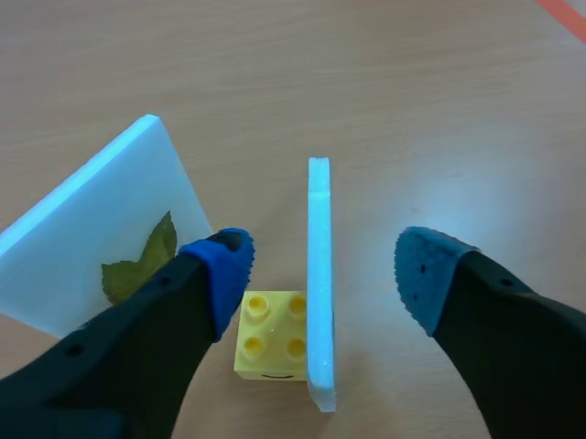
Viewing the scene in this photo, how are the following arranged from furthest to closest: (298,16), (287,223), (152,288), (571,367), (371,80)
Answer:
(298,16)
(371,80)
(287,223)
(152,288)
(571,367)

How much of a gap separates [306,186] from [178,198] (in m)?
0.08

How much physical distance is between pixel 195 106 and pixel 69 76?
11.0cm

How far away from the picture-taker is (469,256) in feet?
0.33

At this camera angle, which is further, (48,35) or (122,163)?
(48,35)

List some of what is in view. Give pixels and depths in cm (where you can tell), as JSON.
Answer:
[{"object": "yellow brick", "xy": [272, 346], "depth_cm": 13.6}, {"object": "single-bladed green leaf", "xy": [142, 265], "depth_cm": 12.3}, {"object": "white card", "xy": [318, 265]}]

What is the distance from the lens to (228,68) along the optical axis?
10.04 inches

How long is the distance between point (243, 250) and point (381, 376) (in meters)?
0.07

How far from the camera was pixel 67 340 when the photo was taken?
7.4 cm

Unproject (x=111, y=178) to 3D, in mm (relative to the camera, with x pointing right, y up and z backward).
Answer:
(-52, 13, -100)

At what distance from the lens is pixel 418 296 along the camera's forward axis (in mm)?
123

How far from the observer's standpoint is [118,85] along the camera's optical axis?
252mm

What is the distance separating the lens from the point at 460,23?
0.27m

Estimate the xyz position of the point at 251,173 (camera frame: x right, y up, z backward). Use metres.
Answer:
(-0.025, 0.030, -0.201)

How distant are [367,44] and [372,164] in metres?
0.12

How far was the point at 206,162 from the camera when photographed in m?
0.21

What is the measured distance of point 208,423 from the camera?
0.14m

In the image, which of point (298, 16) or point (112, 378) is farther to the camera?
point (298, 16)
